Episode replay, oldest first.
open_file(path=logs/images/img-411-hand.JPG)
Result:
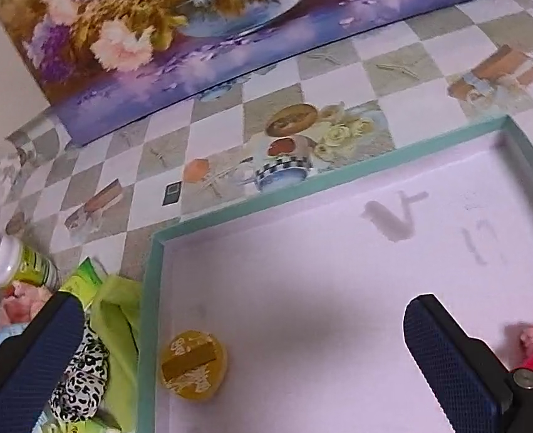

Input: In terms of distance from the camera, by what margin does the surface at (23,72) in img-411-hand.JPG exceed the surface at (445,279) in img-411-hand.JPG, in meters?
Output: ~0.306 meters
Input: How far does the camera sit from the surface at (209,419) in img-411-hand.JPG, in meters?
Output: ~0.236 meters
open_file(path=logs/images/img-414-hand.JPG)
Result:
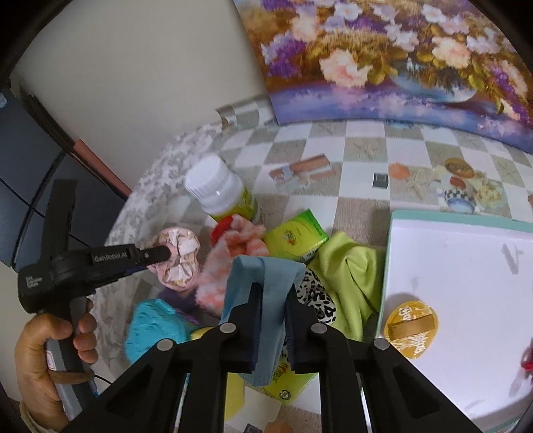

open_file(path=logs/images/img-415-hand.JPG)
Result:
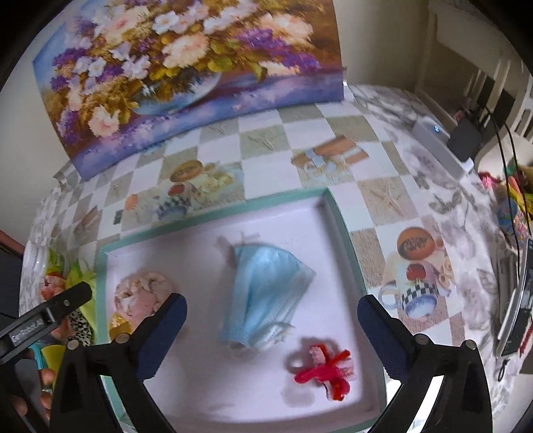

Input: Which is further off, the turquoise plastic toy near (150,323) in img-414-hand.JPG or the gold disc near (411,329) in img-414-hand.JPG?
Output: the turquoise plastic toy
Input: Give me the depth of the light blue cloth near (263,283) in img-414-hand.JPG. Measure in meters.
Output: ~0.116 meters
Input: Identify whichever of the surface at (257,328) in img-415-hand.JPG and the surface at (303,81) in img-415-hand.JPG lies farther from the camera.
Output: the surface at (303,81) in img-415-hand.JPG
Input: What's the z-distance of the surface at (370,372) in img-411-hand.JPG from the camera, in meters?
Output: ~0.214 meters
